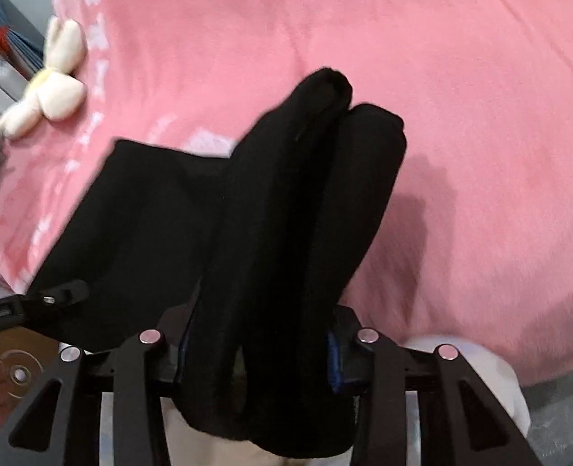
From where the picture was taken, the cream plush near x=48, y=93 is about 0.50 m away.
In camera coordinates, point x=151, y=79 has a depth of 0.47 m.
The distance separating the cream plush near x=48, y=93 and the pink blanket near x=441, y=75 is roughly 0.92 m.
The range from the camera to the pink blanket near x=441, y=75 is 0.21 m.
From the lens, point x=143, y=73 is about 0.47 m away.
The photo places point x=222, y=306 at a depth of 0.08 m.
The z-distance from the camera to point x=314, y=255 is 0.09 m.
